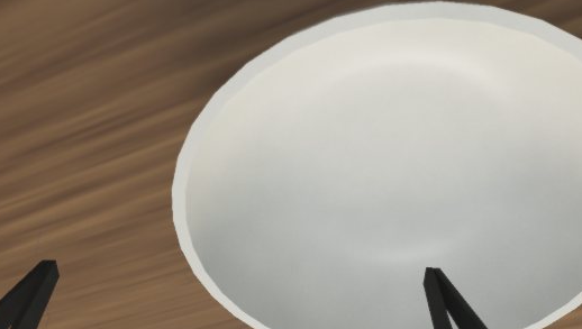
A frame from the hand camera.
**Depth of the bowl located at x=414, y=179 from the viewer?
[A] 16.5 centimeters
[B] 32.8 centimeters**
A

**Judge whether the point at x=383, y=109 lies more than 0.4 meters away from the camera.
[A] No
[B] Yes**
A

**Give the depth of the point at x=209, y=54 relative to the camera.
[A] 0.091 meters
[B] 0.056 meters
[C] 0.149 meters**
C

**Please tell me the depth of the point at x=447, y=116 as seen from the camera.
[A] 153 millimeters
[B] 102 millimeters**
A

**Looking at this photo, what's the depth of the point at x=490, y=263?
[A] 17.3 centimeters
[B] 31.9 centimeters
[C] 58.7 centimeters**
A

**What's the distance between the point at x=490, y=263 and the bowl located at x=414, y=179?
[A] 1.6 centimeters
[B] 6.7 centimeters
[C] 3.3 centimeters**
C

